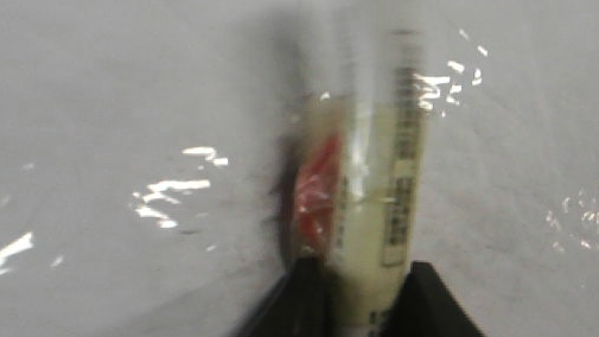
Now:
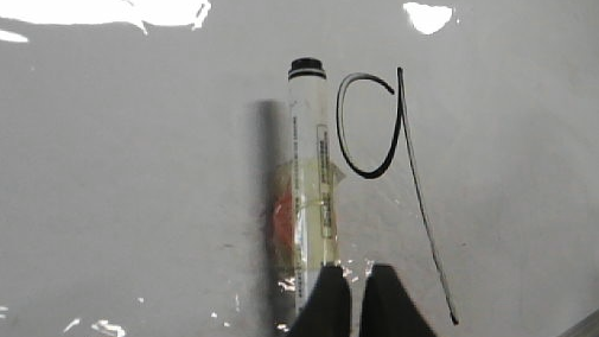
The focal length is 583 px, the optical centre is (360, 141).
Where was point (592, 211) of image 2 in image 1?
out of view
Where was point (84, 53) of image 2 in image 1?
out of view
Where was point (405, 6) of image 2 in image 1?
out of view
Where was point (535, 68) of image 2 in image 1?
out of view
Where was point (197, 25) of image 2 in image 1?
out of view
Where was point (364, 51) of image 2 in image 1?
out of view
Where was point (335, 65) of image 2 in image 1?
out of view
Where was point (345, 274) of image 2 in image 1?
on the gripper
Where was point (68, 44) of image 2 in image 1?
out of view
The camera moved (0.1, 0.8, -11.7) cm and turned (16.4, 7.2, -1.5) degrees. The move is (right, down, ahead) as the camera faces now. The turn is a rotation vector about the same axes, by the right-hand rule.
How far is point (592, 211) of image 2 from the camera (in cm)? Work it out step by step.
In image 1: out of view, so can't triangulate
Depth by eye ~ 44.3 cm
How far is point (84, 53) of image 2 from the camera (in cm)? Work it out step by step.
In image 1: out of view, so can't triangulate
Depth by eye ~ 19.5 cm
